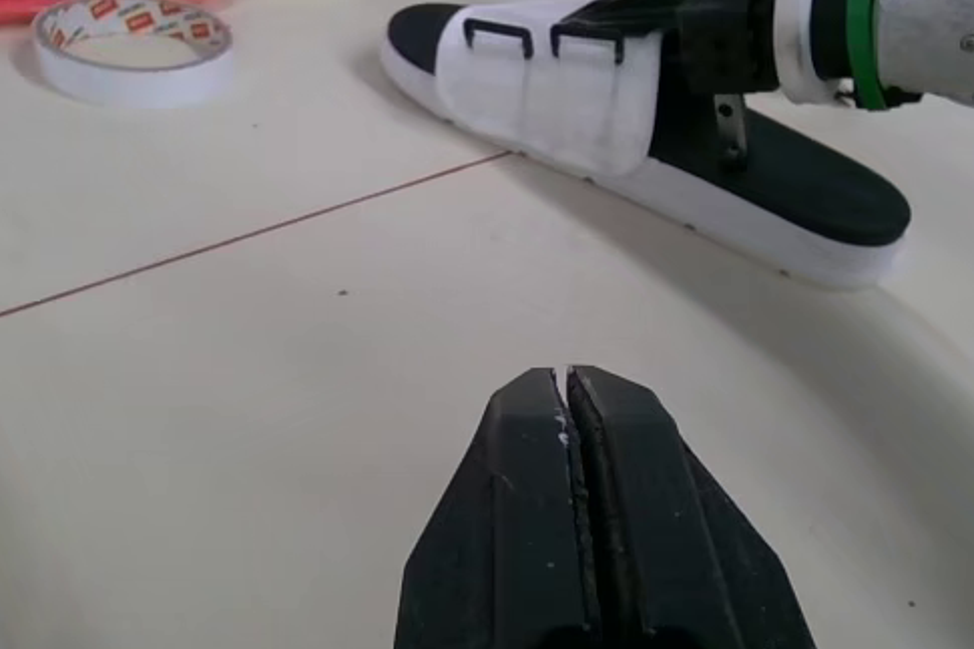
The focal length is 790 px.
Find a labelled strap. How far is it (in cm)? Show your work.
Pixel: (563, 93)
Opposite edges: (440, 40), (654, 112)
Size in the image = √((654 - 440)² + (112 - 40)²) = 226 px
Real size ≈ 10.3 cm
Distance = focal length × real size / size in the image = 790 × 10.3 / 226 = 36.0 cm
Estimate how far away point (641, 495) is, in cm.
6.7
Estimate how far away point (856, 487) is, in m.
0.254
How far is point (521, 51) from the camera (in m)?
0.341
